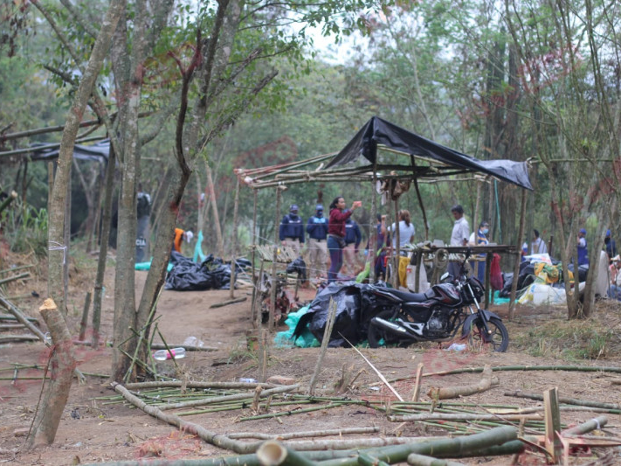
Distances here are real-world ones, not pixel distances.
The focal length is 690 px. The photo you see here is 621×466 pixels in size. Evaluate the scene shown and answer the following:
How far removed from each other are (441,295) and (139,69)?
4.18 meters

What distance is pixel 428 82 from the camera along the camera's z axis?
19036mm

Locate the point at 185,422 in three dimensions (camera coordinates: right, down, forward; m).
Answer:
(-0.82, 1.24, 4.51)

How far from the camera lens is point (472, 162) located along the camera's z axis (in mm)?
9139

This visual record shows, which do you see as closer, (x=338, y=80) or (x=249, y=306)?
(x=249, y=306)

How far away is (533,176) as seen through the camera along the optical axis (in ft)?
45.5

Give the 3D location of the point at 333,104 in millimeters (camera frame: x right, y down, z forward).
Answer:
(772, -4362, 23369)

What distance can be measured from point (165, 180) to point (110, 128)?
54.0 ft

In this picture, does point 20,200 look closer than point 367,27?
No

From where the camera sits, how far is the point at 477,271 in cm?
1314

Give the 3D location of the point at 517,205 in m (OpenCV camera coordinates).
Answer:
(4.92, -0.66, 16.30)

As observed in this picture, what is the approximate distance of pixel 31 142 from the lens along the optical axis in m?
21.9

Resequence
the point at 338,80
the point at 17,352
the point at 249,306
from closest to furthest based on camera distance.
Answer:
the point at 17,352 → the point at 249,306 → the point at 338,80

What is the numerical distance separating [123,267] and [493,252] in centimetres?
521

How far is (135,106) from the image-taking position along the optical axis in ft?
21.1

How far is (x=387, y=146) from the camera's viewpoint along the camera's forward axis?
33.0 ft

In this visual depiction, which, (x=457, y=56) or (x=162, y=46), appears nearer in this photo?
(x=162, y=46)

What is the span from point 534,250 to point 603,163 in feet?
25.8

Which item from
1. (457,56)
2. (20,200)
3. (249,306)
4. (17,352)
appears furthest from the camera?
(457,56)

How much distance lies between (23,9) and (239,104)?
2.56 meters

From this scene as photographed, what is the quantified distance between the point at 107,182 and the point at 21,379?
2.46 m

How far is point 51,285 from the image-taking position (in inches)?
180

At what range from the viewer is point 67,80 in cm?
748
